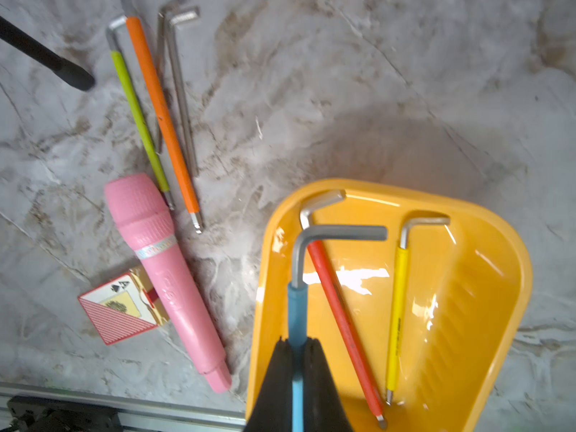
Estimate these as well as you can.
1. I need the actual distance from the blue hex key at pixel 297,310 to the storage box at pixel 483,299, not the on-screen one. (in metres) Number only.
0.160
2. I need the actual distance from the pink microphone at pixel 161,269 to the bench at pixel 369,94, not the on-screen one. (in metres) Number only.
0.233
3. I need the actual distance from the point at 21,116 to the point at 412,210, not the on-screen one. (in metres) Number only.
0.407
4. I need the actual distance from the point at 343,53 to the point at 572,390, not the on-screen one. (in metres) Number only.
0.341
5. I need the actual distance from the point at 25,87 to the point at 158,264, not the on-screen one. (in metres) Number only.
0.225
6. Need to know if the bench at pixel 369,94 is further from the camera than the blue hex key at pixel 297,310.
yes
